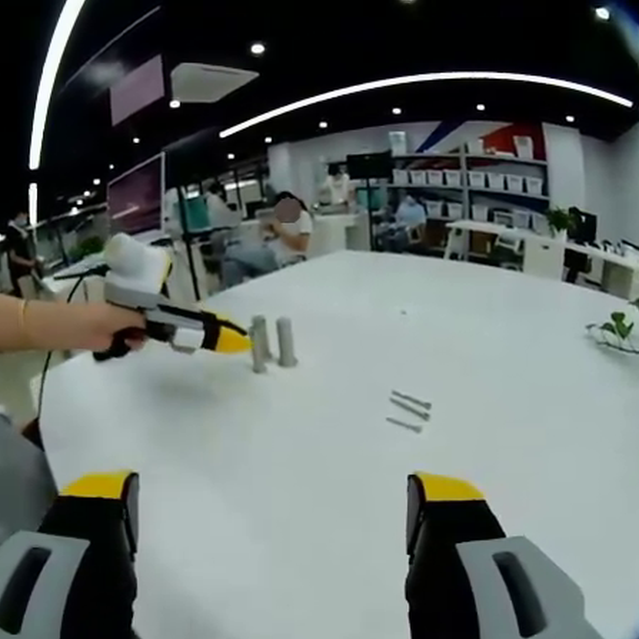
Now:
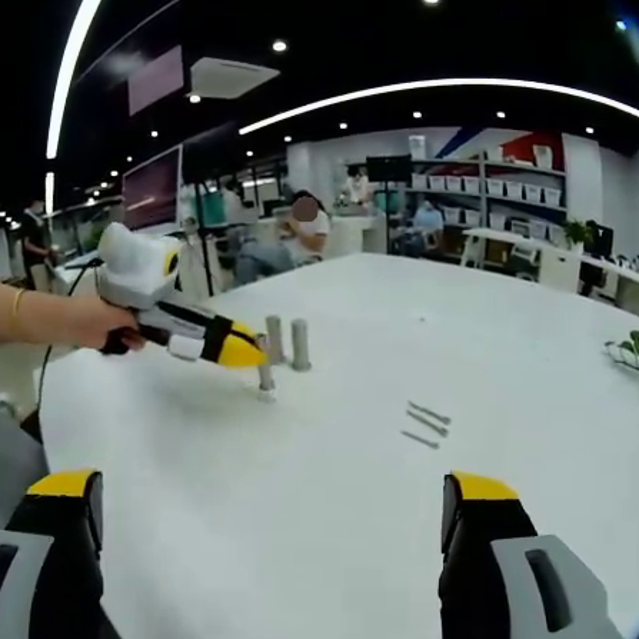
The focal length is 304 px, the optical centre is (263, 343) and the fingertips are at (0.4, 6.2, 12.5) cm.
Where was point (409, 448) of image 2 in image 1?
[393, 434]
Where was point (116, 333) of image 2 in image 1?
[121, 334]
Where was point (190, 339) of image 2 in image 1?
[193, 331]
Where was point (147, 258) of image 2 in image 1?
[151, 261]
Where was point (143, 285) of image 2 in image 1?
[148, 287]
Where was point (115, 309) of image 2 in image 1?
[123, 310]
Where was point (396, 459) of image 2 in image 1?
[381, 444]
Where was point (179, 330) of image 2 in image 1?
[183, 324]
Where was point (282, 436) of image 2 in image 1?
[273, 427]
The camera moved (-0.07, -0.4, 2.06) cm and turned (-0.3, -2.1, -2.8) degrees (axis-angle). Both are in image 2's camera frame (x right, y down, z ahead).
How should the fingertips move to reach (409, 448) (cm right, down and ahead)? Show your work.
Match in image 1: (393, 434)
Lens distortion: too large to triangulate
Depth by eye ≈ 24.1 cm
Right of the camera ≈ 13.2 cm
Down from the camera ≈ 9.5 cm
From the fingertips = (right, down, depth) - fingertips = (13.2, 9.5, 24.1) - (0.4, 6.2, 12.5) = (12.8, 3.3, 11.6) cm
Between the fingers? no
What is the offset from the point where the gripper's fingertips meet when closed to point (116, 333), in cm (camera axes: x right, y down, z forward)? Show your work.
Match in image 1: (121, 334)
Lens distortion: too large to triangulate
Depth by eye ≈ 28.6 cm
Right of the camera ≈ -15.0 cm
Down from the camera ≈ -1.0 cm
From the fingertips = (right, down, depth) - fingertips = (-15.0, -1.0, 28.6) - (0.4, 6.2, 12.5) = (-15.4, -7.2, 16.1) cm
Between the fingers? no
